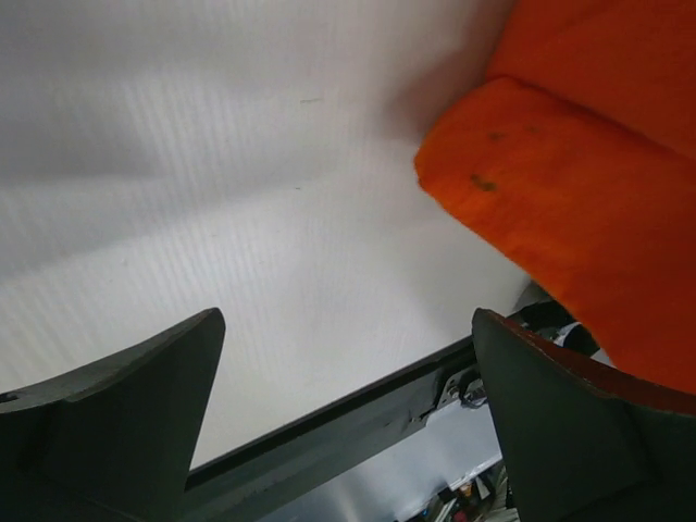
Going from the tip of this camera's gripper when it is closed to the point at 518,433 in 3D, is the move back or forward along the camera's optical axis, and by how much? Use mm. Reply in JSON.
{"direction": "back", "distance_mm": 38}

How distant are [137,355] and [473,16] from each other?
20.1 centimetres

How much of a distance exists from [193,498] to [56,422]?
0.335 meters

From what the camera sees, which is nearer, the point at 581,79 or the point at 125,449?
the point at 125,449

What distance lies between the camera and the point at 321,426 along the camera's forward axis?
15.19 inches

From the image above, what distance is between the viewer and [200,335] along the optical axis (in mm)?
129

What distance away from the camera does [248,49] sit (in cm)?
15.8

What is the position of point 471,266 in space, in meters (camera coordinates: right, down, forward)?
(0.099, -0.001, 0.350)

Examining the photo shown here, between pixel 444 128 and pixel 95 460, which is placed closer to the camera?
pixel 95 460

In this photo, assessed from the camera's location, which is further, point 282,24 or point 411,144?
point 411,144

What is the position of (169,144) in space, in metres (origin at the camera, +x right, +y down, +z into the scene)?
(-0.071, -0.048, 0.165)

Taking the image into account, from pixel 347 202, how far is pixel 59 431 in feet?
0.598

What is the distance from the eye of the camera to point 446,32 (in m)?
0.197

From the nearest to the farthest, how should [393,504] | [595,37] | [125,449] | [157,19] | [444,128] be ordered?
[125,449] → [157,19] → [595,37] → [444,128] → [393,504]

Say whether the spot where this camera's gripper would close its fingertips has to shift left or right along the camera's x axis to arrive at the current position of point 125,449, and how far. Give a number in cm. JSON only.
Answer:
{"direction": "left", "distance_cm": 4.5}

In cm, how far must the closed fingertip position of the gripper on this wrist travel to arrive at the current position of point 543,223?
9.2

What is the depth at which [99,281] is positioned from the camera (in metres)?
0.187

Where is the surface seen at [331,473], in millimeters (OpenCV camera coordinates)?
(-22, 228, 471)

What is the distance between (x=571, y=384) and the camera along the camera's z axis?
0.084 metres

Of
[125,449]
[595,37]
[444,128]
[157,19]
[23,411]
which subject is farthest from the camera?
[444,128]

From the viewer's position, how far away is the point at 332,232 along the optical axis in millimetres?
242

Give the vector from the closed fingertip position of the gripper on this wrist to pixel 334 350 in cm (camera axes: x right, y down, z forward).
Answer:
(-1.1, 4.5, 17.3)

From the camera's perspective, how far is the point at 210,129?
6.70 inches

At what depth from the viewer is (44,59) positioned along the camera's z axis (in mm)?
130

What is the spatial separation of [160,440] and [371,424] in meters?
0.366

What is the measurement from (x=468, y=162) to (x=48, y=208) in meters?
0.169

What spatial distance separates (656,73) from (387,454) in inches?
19.43
